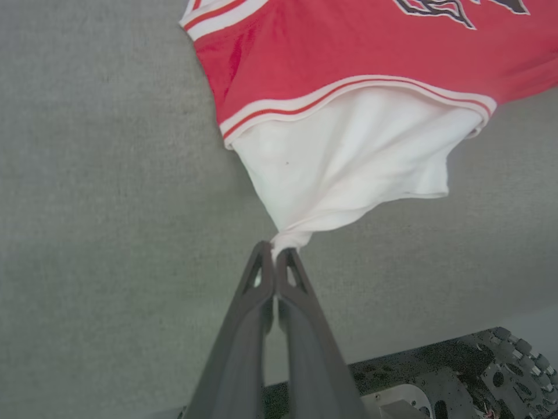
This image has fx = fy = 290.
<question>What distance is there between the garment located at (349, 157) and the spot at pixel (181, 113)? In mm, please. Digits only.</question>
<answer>114</answer>
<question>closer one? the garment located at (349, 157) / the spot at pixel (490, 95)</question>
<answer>garment located at (349, 157)</answer>
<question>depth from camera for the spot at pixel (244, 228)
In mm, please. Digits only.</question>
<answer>190</answer>
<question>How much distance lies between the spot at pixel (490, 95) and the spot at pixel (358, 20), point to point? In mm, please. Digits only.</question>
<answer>121</answer>
